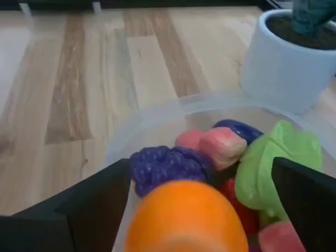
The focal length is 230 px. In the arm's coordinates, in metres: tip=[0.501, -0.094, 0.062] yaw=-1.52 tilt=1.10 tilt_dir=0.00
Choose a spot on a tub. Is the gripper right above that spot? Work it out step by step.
Tub: at (292, 60)
Spot straight below the gripper: (185, 222)
Gap right in the picture: about 0.092 m
Gap up in the picture: about 0.127 m
Picture right, in the arm's axes = (cos(yaw), sin(yaw)) = (cos(-1.52), sin(-1.52)) = (0.051, -0.999)
Picture up, in the arm's axes = (-sin(yaw), cos(yaw)) = (0.999, 0.051)
Move = gap right * picture right + gap up * picture up = 0.092 * (0.051, -0.999) + 0.127 * (0.999, 0.051) = (0.132, -0.085) m
Target = tip + move = (0.501, -0.094) + (0.132, -0.085) = (0.633, -0.179) m
Length of the move = sqrt(0.132^2 + (-0.085)^2) = 0.157 m
Lined up (within 0.02 m)? 0.157 >= 0.02, so no
